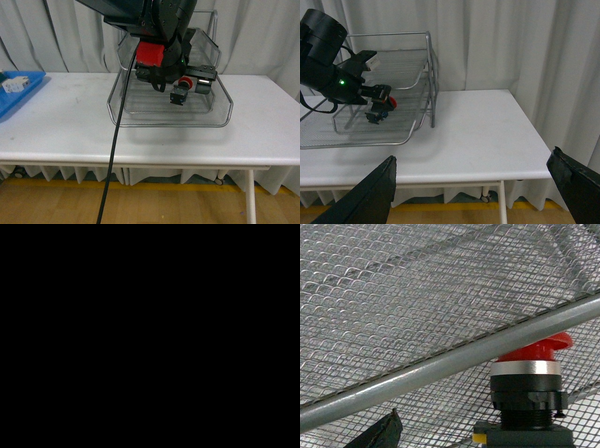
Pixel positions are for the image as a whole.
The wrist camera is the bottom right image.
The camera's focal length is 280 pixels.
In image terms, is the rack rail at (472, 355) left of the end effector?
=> Yes
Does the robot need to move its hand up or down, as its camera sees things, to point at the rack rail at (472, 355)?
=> Up
